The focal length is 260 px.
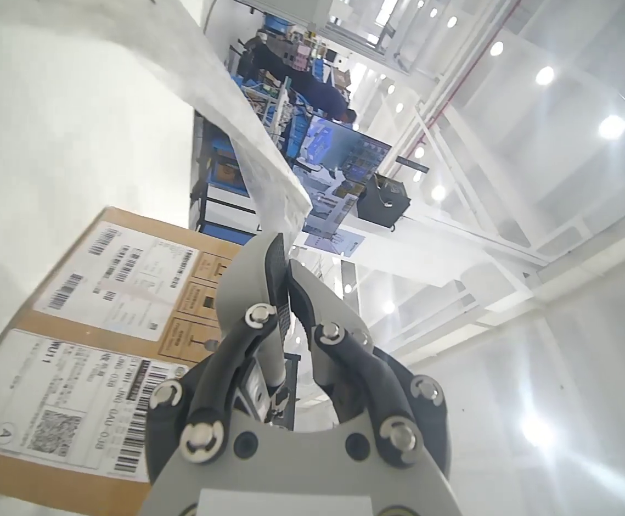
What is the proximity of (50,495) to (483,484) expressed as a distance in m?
5.643

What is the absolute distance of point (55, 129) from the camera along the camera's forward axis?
158mm

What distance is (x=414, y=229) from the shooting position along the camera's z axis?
4.610 metres

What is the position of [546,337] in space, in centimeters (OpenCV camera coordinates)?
(326.5, 111.1, 358.5)

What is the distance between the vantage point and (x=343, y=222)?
13.440 feet

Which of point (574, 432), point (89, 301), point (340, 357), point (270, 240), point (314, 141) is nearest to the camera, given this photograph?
point (340, 357)

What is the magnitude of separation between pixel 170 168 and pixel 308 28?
323.3cm

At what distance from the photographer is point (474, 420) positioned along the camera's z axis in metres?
4.184

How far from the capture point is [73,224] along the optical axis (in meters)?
0.208

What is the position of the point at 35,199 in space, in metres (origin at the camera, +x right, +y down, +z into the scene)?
(-0.186, -0.040, 0.160)

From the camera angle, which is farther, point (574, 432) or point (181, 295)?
point (574, 432)

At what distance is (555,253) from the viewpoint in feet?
11.415

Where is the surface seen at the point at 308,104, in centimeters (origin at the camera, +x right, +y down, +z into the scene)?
(-6.1, -217.0, 367.7)

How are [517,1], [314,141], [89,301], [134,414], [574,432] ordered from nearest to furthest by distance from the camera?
[134,414] → [89,301] → [314,141] → [574,432] → [517,1]

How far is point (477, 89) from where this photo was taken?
451.2 centimetres

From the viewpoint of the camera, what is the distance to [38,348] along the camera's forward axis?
0.164m

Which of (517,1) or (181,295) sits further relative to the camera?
(517,1)

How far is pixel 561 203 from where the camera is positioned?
3454 mm

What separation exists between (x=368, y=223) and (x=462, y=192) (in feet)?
5.933

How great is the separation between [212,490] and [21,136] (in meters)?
0.208

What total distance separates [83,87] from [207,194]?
3713mm

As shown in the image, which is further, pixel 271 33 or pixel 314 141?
pixel 271 33

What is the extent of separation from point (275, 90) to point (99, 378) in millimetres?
3822
